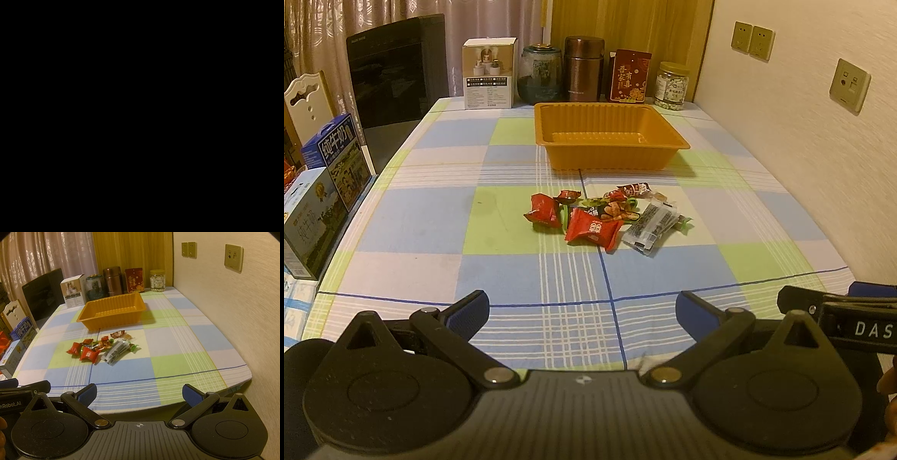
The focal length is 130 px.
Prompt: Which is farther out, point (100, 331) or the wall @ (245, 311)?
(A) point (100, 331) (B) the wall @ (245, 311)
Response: A

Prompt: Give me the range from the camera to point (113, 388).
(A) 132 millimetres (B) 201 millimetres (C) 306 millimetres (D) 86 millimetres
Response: C

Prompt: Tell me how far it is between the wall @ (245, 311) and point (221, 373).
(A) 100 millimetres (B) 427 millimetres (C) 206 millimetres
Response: C

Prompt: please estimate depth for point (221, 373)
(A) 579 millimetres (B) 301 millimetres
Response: B

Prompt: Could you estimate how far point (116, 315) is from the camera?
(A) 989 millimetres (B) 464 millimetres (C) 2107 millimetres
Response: B

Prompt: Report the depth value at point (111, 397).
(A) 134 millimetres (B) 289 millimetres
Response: B

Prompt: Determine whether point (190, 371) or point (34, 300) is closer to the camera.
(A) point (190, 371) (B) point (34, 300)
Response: A

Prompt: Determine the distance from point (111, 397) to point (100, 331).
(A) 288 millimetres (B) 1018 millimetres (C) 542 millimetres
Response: A

